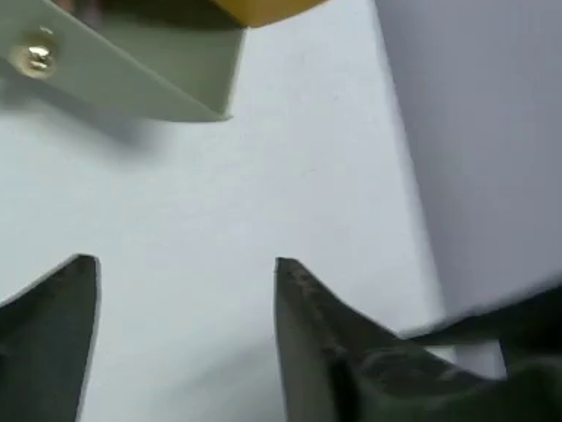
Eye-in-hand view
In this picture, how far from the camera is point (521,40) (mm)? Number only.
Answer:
649
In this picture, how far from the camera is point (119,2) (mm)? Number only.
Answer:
375
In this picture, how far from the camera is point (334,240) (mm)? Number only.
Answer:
572
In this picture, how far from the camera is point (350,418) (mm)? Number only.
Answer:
72
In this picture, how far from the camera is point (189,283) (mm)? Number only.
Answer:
427
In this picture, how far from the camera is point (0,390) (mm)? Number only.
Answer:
78
